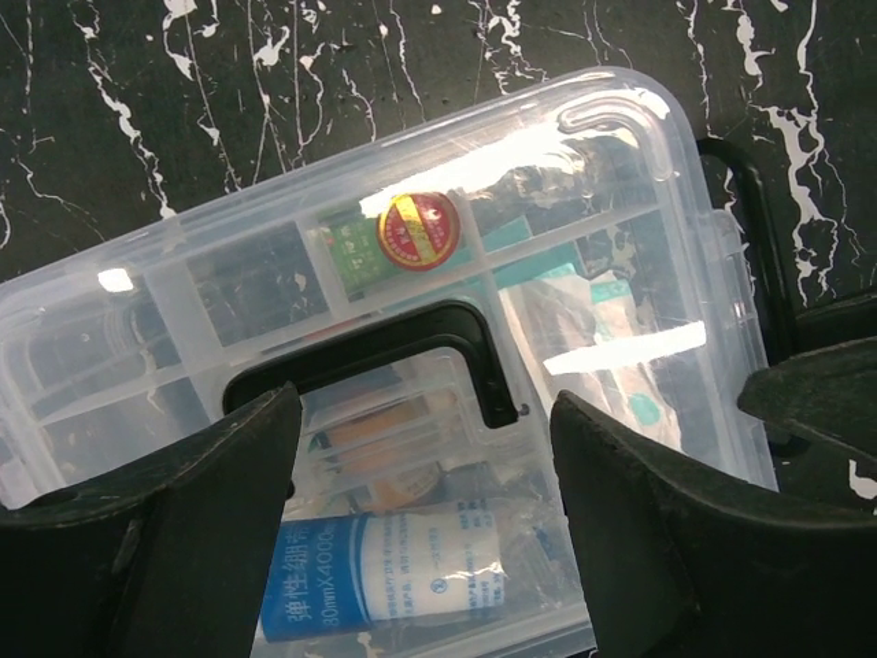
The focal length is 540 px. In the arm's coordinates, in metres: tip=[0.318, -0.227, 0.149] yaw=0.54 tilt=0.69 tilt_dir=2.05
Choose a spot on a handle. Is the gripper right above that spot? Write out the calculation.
Handle: at (448, 322)
Where the gripper would land: (421, 394)
Error right in the image ~ 0.007 m
Error up in the image ~ 0.021 m
Image right, in the arm's axes = (cos(yaw), sin(yaw)) = (cos(0.54), sin(0.54)) = (0.858, 0.514)
Image up, in the arm's axes = (-sin(yaw), cos(yaw)) = (-0.514, 0.858)
Move = error right * image right + error up * image up = 0.007 * (0.858, 0.514) + 0.021 * (-0.514, 0.858) = (-0.005, 0.022) m
Goal = tip + move = (0.318, -0.227) + (-0.005, 0.022) = (0.313, -0.205) m
Length of the move = sqrt((-0.005)**2 + 0.022**2) = 0.023 m
Lined up (within 0.02 m)? 0.023 >= 0.02, so no
